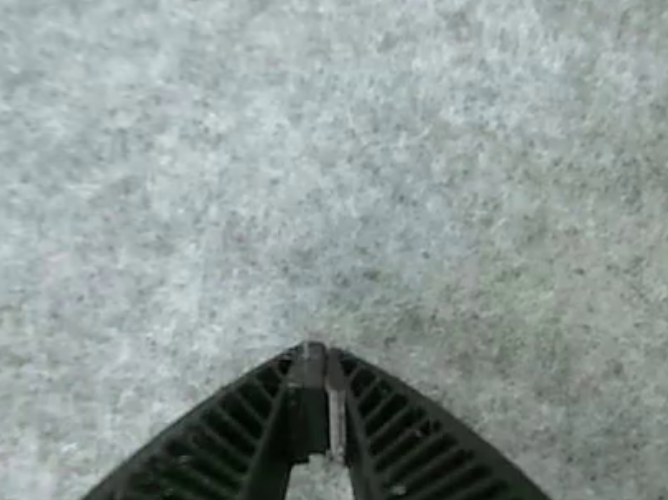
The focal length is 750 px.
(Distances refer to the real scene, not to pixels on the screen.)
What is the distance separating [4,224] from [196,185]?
0.03 metres

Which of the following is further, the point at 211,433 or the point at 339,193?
the point at 339,193

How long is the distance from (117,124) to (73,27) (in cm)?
1.6

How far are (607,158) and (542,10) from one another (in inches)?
1.04

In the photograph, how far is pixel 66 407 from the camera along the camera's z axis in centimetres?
12.8

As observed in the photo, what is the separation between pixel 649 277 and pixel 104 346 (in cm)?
9.2

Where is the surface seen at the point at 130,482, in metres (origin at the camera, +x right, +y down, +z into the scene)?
(-0.025, 0.029, 0.094)

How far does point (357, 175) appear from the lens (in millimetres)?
122

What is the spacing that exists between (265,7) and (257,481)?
7.1 centimetres

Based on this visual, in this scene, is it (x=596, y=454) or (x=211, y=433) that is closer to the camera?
(x=211, y=433)

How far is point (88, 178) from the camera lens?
12.2 cm

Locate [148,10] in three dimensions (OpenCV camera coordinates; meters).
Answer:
(-0.029, -0.038, 0.118)

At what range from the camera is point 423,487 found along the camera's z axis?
94 mm

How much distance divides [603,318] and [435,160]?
40mm

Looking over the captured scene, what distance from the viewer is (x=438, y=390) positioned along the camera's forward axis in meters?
0.13

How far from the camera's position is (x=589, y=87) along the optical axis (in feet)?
0.40

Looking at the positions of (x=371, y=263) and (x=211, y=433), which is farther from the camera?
(x=371, y=263)

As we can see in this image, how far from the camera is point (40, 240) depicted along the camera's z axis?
12.3cm

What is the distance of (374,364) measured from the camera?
0.13m

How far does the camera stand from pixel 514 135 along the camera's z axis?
0.400 feet

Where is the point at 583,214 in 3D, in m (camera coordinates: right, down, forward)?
(0.042, -0.006, 0.124)
